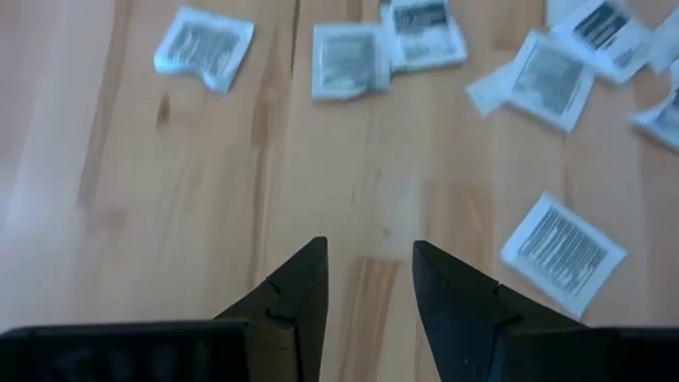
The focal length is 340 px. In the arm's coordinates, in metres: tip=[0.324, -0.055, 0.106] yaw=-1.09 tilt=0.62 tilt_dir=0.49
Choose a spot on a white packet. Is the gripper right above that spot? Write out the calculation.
White packet: at (204, 47)
Going straight down, the gripper lands at: (361, 270)
Error right in the image: about -0.105 m
Error up in the image: about 0.149 m
Image right, in the arm's axes = (cos(yaw), sin(yaw)) = (cos(-1.09), sin(-1.09)) = (0.462, -0.887)
Image up, in the arm's axes = (-sin(yaw), cos(yaw)) = (0.887, 0.462)
Move = error right * image right + error up * image up = -0.105 * (0.462, -0.887) + 0.149 * (0.887, 0.462) = (0.084, 0.162) m
Target = tip + move = (0.324, -0.055) + (0.084, 0.162) = (0.408, 0.107) m
Length of the move = sqrt(0.084^2 + 0.162^2) = 0.182 m
Lined up (within 0.02 m)? 0.182 >= 0.02, so no
